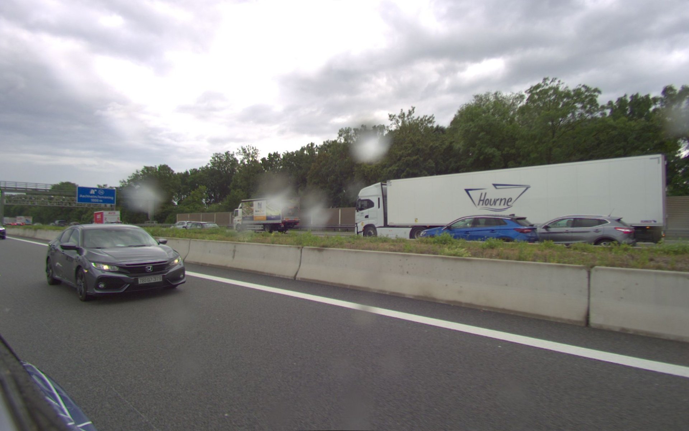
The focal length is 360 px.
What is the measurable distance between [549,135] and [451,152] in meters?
11.1

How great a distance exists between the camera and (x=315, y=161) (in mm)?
64648

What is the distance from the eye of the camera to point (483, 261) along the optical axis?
19.5 feet

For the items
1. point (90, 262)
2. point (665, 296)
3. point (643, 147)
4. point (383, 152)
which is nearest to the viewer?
point (665, 296)

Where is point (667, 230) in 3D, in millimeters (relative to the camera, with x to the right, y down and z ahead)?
(10983, 516, 11990)

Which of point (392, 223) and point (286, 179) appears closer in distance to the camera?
point (392, 223)

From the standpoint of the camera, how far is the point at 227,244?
1124cm

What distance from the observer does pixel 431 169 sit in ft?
123

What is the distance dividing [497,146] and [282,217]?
2394 centimetres

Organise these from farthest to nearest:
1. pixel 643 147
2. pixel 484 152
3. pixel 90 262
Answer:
pixel 484 152, pixel 643 147, pixel 90 262

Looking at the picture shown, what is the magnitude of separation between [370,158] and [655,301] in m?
40.5

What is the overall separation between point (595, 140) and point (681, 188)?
20594 millimetres

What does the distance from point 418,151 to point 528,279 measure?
3512 centimetres

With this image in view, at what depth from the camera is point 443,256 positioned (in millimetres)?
6490

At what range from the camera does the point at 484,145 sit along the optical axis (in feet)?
115

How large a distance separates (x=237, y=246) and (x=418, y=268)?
20.1 ft

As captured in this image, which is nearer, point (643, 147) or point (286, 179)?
point (643, 147)

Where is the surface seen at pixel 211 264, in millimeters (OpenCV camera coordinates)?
(-4082, 1560, 11460)

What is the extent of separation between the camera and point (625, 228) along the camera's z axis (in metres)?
12.5

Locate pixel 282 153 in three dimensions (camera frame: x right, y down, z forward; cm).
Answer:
(-1258, -1316, 7947)

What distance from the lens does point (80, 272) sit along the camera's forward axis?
27.5ft

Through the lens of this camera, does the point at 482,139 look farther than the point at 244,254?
Yes

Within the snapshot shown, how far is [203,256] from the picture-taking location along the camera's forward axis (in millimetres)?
12095
